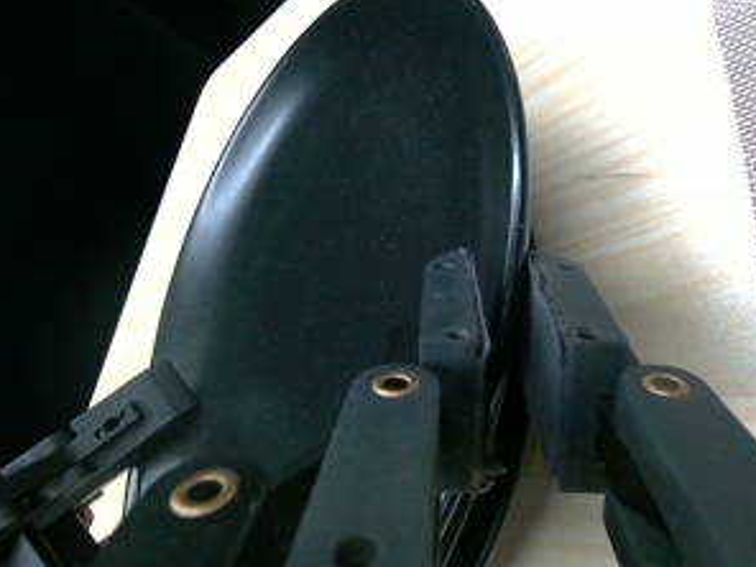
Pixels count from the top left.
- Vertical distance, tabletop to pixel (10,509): 0.08 m.
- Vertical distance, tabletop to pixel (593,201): 0.00 m.
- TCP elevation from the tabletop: 0.05 m.
